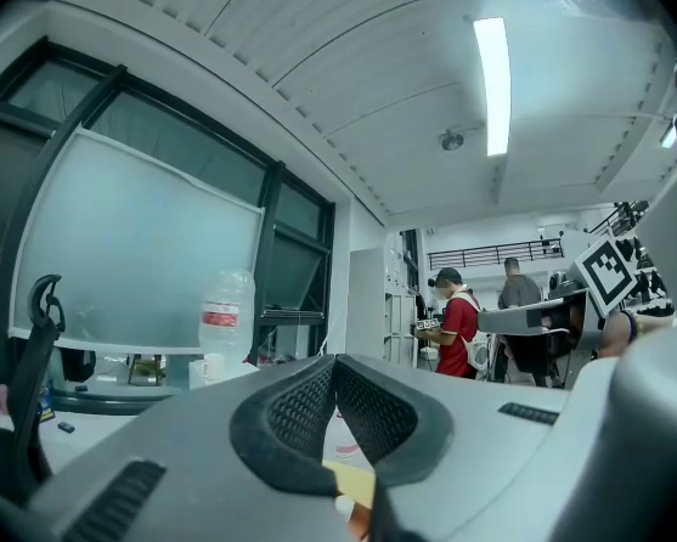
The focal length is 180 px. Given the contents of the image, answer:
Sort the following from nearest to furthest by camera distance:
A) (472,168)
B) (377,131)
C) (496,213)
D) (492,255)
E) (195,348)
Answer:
(195,348) < (377,131) < (472,168) < (496,213) < (492,255)

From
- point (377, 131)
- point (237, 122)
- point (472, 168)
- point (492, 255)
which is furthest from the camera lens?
point (492, 255)

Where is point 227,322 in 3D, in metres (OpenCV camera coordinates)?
(-0.476, 0.226, 0.703)

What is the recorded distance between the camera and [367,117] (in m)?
1.404

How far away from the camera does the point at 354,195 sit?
2.368m

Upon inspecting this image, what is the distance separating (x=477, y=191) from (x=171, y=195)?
3.458 m

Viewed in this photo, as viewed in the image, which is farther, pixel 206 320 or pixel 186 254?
pixel 186 254

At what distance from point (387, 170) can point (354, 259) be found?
1223 mm

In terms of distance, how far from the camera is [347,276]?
6.726 ft

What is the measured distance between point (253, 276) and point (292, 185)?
1.182m

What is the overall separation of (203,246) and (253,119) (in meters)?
1.088

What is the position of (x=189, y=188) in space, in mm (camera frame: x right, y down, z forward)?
(-1042, -578, 996)

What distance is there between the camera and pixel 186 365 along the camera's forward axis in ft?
3.378

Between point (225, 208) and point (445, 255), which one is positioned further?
point (445, 255)

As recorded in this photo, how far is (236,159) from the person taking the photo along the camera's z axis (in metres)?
1.384

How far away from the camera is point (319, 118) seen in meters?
1.435

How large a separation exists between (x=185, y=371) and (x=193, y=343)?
0.295 m

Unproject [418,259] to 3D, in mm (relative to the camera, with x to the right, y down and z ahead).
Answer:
(3429, -488, 7534)

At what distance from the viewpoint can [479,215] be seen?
2433 millimetres

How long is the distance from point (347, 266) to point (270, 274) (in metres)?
0.848

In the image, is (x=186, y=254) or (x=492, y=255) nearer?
(x=186, y=254)

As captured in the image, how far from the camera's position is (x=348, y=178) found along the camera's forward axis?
2135 millimetres

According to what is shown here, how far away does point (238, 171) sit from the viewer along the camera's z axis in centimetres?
141.6
